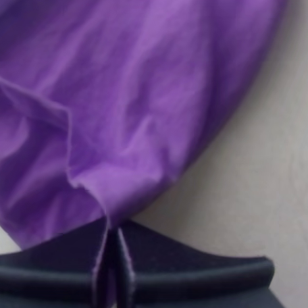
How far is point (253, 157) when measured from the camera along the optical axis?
13.2 centimetres

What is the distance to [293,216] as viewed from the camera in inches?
4.92

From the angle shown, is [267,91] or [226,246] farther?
[267,91]

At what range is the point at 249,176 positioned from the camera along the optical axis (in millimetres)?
130

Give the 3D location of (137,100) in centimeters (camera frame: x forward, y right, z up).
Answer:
(12.7, -0.9, 3.0)

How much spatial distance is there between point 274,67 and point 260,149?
0.215 feet

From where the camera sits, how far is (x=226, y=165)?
13.1 cm

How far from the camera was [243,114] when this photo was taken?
13.8cm

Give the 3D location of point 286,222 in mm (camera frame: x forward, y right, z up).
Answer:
(124, 85, -41)

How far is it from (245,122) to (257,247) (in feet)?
0.246

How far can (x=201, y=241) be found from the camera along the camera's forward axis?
0.122m

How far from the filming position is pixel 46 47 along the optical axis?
13.8 centimetres

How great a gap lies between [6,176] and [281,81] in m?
0.190

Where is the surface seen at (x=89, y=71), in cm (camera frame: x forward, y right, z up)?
(13.3, -3.8, 5.1)

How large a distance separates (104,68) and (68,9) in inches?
2.57

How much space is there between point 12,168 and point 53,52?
0.081 m

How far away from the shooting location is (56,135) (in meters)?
0.126

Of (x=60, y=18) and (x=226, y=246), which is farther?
(x=60, y=18)

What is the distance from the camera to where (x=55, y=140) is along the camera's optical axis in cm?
12.6

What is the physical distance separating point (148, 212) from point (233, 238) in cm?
5.2
